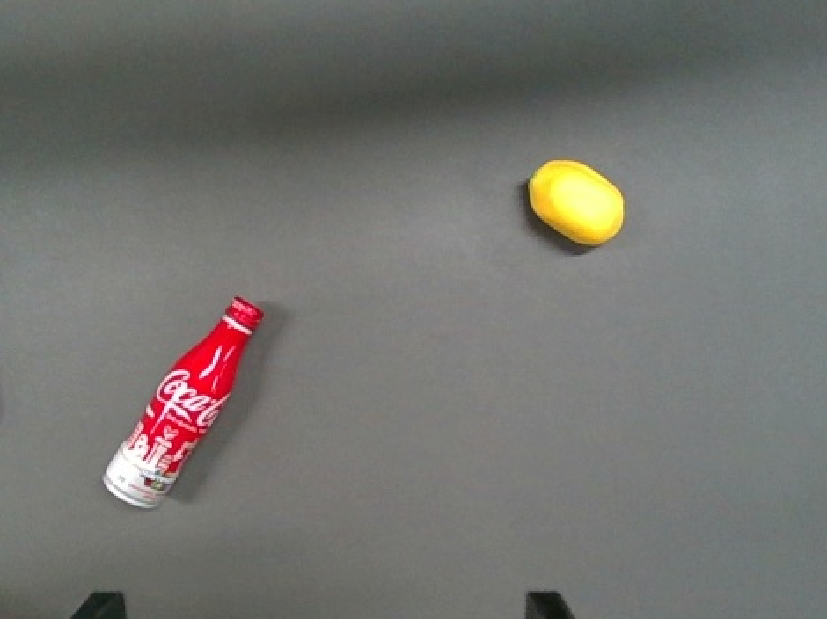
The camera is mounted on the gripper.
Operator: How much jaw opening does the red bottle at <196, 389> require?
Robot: 51 mm
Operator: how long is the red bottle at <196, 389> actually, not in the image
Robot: 193 mm
